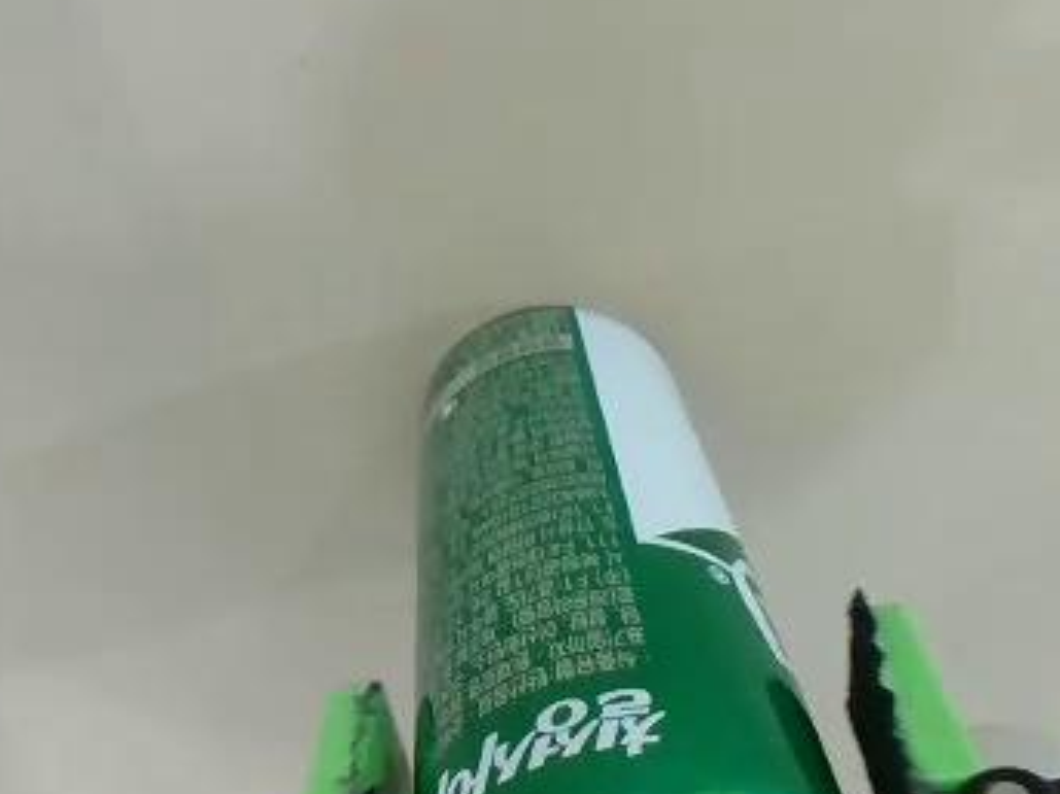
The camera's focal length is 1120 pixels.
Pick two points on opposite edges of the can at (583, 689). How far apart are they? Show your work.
Real size ≈ 4.4 cm
Edges: (418, 705), (787, 670)
Apparent size = √((787 - 418)² + (705 - 670)²) = 371 px
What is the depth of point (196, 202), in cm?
20.0
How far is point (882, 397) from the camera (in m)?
0.233
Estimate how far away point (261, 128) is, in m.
0.195
